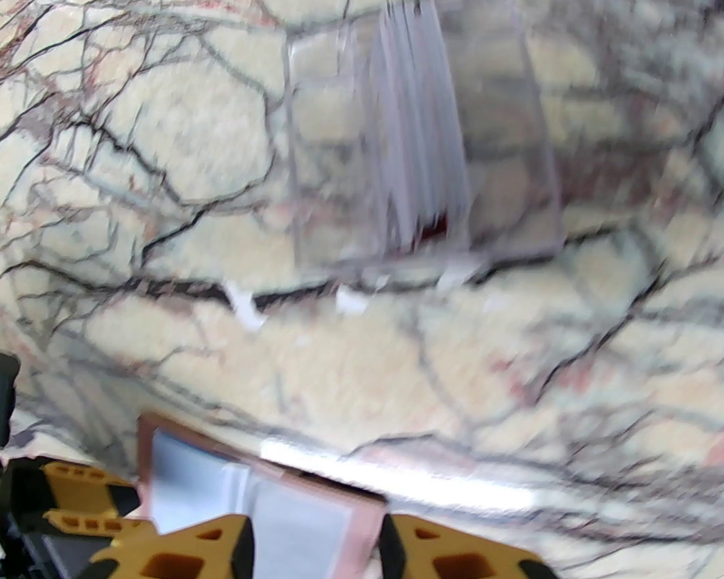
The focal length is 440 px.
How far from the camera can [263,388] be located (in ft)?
0.74

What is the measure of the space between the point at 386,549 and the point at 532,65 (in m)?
0.22

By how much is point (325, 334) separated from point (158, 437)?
12.5cm

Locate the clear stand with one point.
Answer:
(506, 158)

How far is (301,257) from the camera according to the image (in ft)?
0.72

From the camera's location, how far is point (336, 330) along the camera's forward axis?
21.7 cm

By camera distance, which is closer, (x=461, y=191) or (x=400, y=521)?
(x=400, y=521)

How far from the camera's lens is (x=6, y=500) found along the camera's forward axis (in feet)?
0.47

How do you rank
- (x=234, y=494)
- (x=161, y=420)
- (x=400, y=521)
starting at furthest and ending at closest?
(x=161, y=420)
(x=234, y=494)
(x=400, y=521)

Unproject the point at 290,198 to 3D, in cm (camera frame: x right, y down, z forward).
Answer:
(-3.6, -4.7, 22.0)

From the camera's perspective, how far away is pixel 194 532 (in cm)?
7.3

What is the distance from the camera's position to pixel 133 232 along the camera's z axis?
9.59 inches

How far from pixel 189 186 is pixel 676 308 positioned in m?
0.28

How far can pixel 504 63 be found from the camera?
0.19 m

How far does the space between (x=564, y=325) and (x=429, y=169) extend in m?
0.11

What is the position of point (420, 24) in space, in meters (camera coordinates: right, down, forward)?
(0.024, -0.097, 0.139)

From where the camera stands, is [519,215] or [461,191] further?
[519,215]

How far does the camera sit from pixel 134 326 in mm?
245
